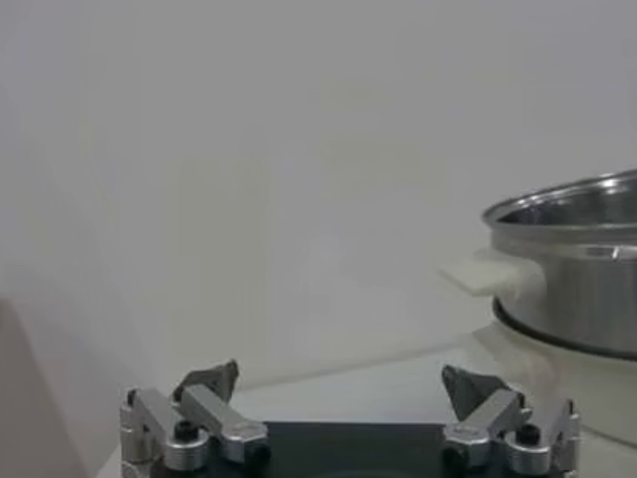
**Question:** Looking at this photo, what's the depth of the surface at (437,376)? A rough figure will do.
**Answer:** About 65 centimeters.

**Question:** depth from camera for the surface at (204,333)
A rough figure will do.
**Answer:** 72 centimeters or so.

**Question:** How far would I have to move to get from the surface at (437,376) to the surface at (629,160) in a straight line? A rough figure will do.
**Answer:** About 38 centimeters, straight-line.

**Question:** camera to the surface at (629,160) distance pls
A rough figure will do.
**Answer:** That's 67 centimeters.

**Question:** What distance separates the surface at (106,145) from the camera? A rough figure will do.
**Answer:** 68 centimeters from the camera.

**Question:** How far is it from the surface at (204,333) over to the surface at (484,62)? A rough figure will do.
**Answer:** About 52 centimeters.

